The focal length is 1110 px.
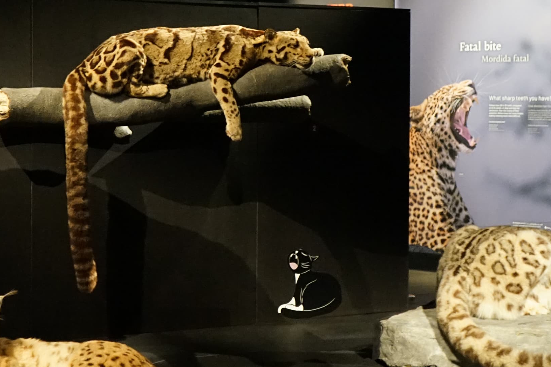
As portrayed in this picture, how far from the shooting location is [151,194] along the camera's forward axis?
659cm

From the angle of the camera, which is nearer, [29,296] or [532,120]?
[29,296]

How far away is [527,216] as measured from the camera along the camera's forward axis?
29.3 ft

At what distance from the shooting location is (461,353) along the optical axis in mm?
5683

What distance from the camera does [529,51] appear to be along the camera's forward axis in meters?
8.80

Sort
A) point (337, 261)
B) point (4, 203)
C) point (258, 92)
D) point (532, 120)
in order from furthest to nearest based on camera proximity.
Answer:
1. point (532, 120)
2. point (337, 261)
3. point (4, 203)
4. point (258, 92)

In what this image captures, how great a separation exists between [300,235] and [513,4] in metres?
2.98

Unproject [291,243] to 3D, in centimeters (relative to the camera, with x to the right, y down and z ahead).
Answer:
(10, 38, 712)

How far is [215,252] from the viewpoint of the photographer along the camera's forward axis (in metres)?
6.87

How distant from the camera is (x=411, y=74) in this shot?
9.38 m

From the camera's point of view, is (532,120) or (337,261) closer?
(337,261)

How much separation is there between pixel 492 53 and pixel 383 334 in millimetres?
3669

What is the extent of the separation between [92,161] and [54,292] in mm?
783

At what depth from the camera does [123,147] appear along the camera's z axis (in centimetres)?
645

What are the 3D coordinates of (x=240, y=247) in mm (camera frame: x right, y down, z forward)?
(-218, 398, 6947)

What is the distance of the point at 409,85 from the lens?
25.6ft

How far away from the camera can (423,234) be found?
365 inches

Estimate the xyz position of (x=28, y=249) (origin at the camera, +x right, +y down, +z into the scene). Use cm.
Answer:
(-139, 37, 621)

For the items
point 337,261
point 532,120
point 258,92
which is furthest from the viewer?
point 532,120

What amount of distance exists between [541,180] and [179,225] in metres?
3.39

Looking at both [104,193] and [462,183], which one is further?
[462,183]

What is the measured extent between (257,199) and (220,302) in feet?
2.24

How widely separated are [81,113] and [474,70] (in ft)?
15.9
